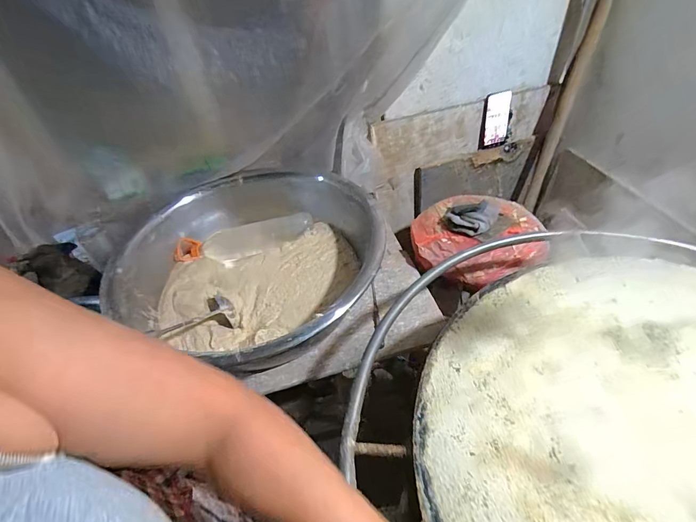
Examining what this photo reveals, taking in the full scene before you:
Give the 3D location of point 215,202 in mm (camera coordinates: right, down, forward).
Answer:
(-380, -168, 1043)

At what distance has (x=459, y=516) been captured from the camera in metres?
0.389

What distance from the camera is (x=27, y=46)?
2.537ft

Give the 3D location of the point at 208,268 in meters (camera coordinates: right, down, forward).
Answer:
(-0.358, 0.020, 0.936)

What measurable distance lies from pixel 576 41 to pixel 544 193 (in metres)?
0.422

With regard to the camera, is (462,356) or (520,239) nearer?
(462,356)

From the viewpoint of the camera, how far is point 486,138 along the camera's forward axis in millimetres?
1110

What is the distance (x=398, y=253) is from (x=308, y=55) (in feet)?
1.755

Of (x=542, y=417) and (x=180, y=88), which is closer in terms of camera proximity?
(x=542, y=417)

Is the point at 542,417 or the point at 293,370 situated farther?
the point at 293,370

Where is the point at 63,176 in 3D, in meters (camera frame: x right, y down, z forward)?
(-0.740, -0.221, 0.949)

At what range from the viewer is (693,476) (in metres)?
0.392

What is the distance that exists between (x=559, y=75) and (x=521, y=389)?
96.4 centimetres

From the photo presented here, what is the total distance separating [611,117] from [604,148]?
0.079 m

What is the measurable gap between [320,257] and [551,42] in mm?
856

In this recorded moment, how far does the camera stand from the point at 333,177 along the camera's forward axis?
3.288 ft

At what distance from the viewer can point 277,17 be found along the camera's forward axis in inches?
32.32

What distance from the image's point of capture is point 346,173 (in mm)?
1022

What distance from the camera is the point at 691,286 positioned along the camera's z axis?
0.556 m

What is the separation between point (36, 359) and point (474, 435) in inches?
17.18

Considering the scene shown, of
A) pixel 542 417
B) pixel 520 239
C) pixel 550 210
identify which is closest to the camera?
pixel 542 417

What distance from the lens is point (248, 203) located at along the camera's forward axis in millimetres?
1061

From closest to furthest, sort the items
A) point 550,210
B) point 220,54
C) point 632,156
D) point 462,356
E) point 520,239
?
1. point 462,356
2. point 520,239
3. point 220,54
4. point 632,156
5. point 550,210
